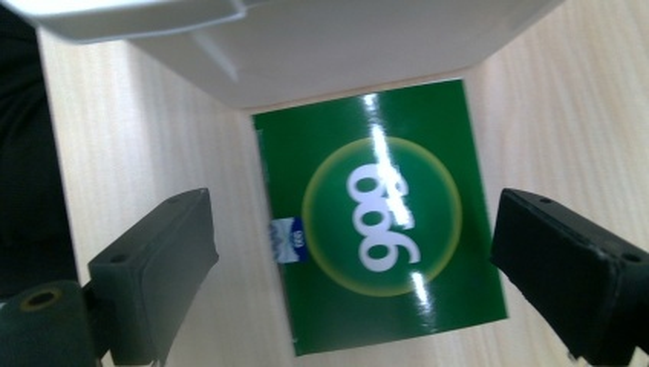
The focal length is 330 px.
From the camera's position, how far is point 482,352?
7.40 inches

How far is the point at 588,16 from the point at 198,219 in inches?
9.28

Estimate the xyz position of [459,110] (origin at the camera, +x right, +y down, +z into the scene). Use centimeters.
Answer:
(4.7, -2.5, 11.6)

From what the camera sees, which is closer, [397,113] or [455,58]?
[397,113]

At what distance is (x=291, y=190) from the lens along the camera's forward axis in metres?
0.116

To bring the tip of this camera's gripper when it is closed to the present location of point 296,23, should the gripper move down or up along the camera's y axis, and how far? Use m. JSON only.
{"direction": "up", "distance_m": 0.052}

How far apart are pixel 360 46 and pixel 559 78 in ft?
0.456

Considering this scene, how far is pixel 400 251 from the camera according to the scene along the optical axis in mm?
114

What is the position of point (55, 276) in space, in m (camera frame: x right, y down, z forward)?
(-0.247, 0.086, 0.304)

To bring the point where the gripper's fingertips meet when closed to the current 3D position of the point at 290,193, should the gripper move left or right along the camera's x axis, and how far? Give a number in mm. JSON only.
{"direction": "left", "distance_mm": 21}

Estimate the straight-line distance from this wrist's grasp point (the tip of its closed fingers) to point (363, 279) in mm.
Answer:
27

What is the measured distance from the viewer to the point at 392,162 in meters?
0.114

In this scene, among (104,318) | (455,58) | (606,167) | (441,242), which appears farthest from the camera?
(606,167)

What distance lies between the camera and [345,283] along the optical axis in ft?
0.375

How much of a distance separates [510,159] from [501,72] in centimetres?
5.1

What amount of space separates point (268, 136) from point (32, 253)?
1.054 feet

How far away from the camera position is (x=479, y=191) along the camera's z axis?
4.53 inches

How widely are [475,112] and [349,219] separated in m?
0.121

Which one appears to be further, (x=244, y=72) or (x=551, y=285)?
(x=244, y=72)

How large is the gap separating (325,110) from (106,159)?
151 millimetres

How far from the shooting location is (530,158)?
189mm

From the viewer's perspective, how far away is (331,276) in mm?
115

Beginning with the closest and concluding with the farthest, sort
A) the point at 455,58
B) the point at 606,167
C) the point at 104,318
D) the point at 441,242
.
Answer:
the point at 104,318, the point at 441,242, the point at 455,58, the point at 606,167

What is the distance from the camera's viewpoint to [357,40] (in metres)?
0.116

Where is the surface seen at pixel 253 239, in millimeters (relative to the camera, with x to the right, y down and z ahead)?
(-41, 32, 191)

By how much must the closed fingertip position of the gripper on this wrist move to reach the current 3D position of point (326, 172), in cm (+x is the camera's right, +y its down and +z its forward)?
(-0.8, -1.0, 0.3)

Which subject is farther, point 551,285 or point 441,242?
point 441,242
